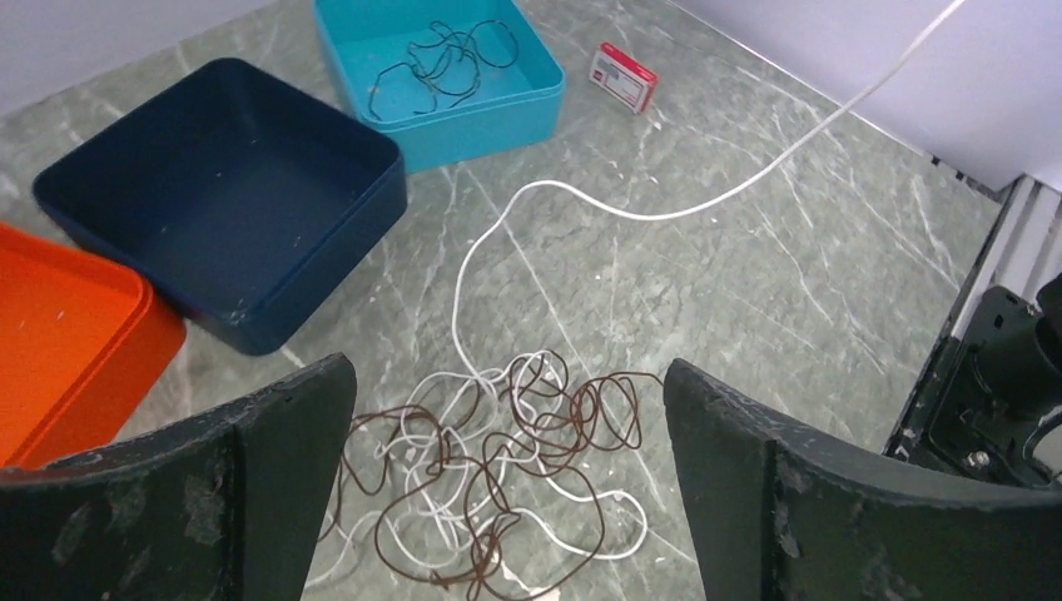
For the quickest grab of the navy tray @ 233,190, should the gripper parked at the left or right edge of the picture be used?
=> left
Would the claim that the small red-and-white box @ 621,74 is smaller than the navy tray @ 233,190 be incorrect for the real objects?
=> no
